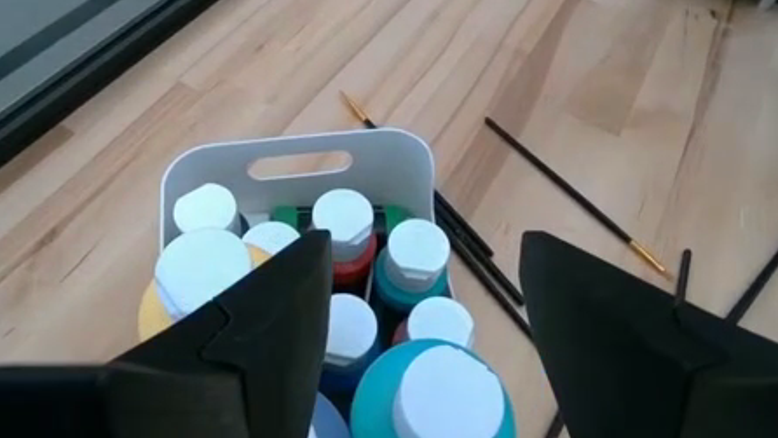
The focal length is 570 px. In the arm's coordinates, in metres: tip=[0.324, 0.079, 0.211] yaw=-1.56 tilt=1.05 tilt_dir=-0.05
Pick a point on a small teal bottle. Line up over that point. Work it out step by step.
Small teal bottle: at (433, 421)
Going straight down, the gripper lands at: (386, 390)
Error right in the image ≈ 0.009 m
Error up in the image ≈ -0.014 m
Image right, in the arm's axes = (cos(yaw), sin(yaw)) = (cos(-1.56), sin(-1.56)) = (0.011, -1.000)
Image up, in the arm's axes = (-sin(yaw), cos(yaw)) = (1.000, 0.011)
Move = error right × image right + error up × image up = 0.009 × (0.011, -1.000) + (-0.014) × (1.000, 0.011) = (-0.014, -0.009) m
Goal = tip + move = (0.324, 0.079) + (-0.014, -0.009) = (0.310, 0.070) m
Distance to move = √((-0.014)² + (-0.009)²) = 0.017 m
Lined up before moving (within 0.02 m)? 0.017 < 0.02, so yes
